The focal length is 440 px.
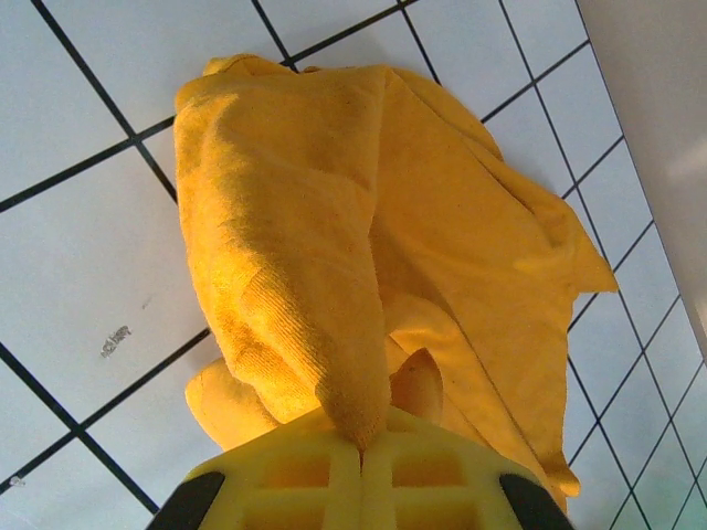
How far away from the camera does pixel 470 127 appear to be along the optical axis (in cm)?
31.1

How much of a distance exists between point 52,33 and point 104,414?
17.8 cm

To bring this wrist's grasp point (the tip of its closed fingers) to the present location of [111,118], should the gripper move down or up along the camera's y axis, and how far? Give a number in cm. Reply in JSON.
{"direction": "up", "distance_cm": 10.6}

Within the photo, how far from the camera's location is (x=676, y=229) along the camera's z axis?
18.40 inches

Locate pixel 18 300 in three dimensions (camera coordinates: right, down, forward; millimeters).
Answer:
(-147, 15, 190)

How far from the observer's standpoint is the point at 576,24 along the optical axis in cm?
39.7

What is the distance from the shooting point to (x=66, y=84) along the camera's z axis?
200 mm

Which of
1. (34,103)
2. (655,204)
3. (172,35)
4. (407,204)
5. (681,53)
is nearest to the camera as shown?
(34,103)

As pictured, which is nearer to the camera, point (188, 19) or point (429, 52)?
point (188, 19)

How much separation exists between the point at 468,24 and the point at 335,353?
1.087 ft

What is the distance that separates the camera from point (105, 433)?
0.21 meters

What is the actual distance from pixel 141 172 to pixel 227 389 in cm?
11.4

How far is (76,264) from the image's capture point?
0.20m

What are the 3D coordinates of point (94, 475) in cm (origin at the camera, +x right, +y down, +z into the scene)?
(-12.1, 9.8, 20.4)

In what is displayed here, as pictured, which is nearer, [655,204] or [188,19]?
[188,19]

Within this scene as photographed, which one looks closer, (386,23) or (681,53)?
(386,23)

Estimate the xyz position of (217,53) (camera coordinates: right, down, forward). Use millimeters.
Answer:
(-73, -116, 234)

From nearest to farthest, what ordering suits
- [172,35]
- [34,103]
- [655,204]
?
[34,103] → [172,35] → [655,204]

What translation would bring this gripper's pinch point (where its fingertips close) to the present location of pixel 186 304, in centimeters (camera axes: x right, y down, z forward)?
(-8.7, -1.5, 13.2)

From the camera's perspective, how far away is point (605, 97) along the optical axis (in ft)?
1.38

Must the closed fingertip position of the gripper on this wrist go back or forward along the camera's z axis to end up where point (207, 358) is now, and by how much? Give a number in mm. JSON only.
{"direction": "forward", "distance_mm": 137}

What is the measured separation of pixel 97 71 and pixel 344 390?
0.688 ft

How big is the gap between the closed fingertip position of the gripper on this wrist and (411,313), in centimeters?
18.3

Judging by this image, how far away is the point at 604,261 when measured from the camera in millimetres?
417

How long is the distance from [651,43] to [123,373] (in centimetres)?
49.3

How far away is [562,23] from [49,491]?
0.49 meters

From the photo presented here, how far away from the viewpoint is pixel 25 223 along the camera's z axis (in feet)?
0.63
